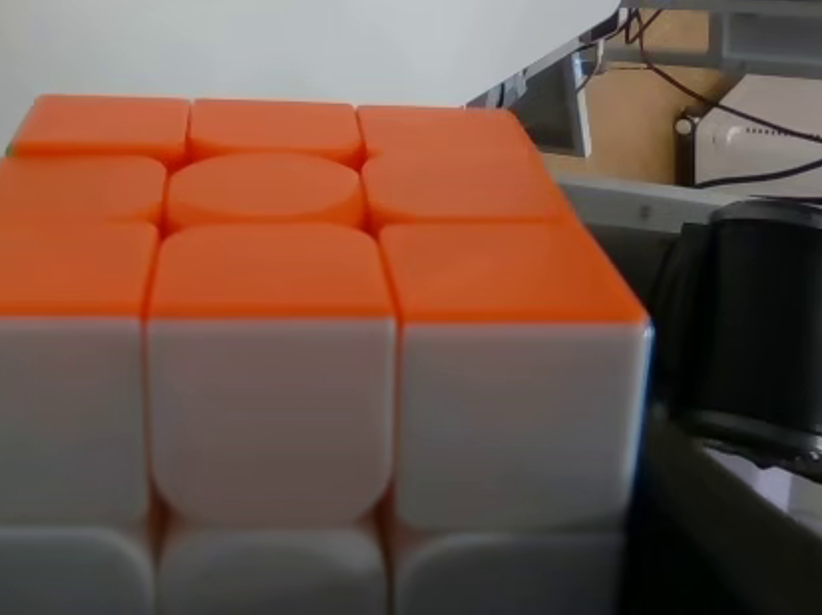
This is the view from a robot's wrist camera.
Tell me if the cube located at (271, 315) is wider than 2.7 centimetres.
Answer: No
